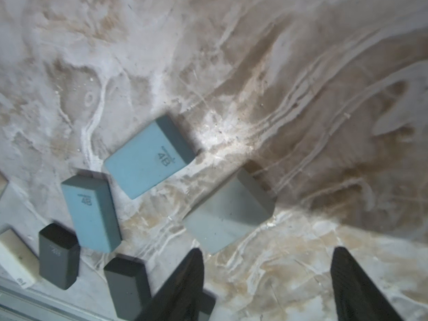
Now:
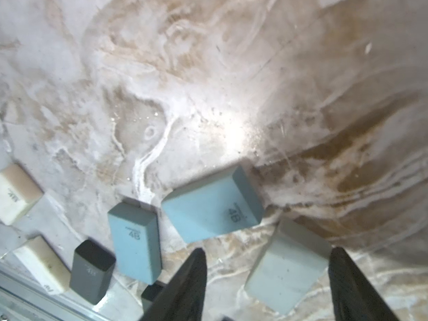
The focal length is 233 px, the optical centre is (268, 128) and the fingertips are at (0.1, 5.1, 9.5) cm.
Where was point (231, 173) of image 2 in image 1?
[156, 119]
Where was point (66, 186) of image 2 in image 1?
[27, 170]
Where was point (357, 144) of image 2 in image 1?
[255, 74]
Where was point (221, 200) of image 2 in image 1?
[151, 147]
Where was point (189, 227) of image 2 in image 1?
[131, 182]
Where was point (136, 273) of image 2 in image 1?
[94, 242]
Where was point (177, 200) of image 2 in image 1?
[115, 155]
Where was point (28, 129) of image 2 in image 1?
out of view
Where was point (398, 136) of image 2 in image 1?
[285, 59]
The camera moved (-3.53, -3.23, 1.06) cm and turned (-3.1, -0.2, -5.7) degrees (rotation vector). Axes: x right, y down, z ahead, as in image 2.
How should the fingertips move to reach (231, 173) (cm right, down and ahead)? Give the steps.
In image 1: (156, 119)
Lens distortion: small
Corrected for the turn = (156, 119) rotated by (3.1, 0.2, 5.7) degrees = (159, 95)
Parallax in y = 95 - 173 = -78 px
Pixels from centre = 95 - 128 = -33 px
Depth = (focal length * move down - pixels from centre * move ahead) / parallax = (233 * (-3.23) - (-33) * 1.06) / (-78) = (-752.59 - (-34.98)) / (-78) = -717.61 / (-78) = 9.2 cm
Right of the camera = (x - centre x) * depth / focal length = (231 - 268) * 9.2 / 233 = -1.5 cm
Down from the camera = (y - centre y) * depth / focal length = (173 - 128) * 9.2 / 233 = 1.8 cm
Offset = (right, down, depth) - fingertips = (-1.5, 1.8, 9.2) - (0.1, 5.1, 9.5) = (-1.6, -3.3, -0.3) cm
Between the fingers? no
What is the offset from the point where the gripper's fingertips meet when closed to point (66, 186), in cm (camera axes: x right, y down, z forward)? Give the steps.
In image 1: (27, 170)
Lens distortion: small
Corrected for the turn = (27, 170) rotated by (3.1, 0.2, 5.7) degrees = (28, 133)
Parallax in y = 133 - 186 = -53 px
Pixels from centre = 133 - 128 = 5 px
Depth = (focal length * move down - pixels from centre * move ahead) / parallax = (233 * (-3.23) - 5 * 1.06) / (-53) = (-752.59 - 5.3) / (-53) = -757.89 / (-53) = 14.3 cm
Right of the camera ~ -12.4 cm
Down from the camera ~ 3.4 cm
Offset = (right, down, depth) - fingertips = (-12.4, 3.4, 14.3) - (0.1, 5.1, 9.5) = (-12.5, -1.7, 4.8) cm
Between the fingers? no
